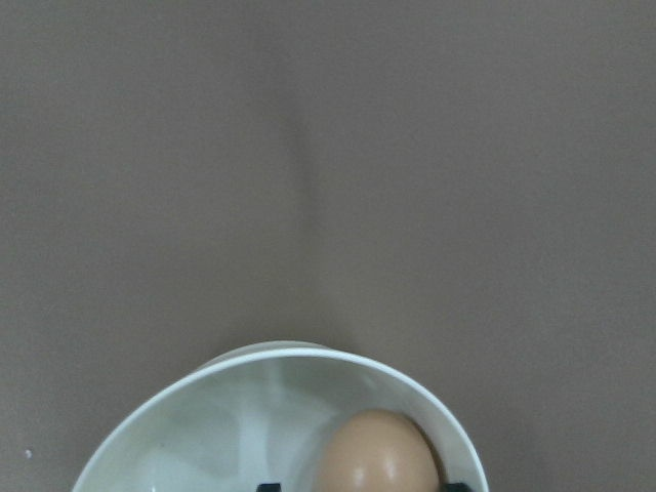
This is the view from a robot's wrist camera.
Question: From where this photo was taken, how far away is pixel 544,252? Answer in cm.
Answer: 17.8 cm.

Question: Give a pixel on the egg, and its distance along the optical axis in cm.
Answer: 374,457, 15.2 cm

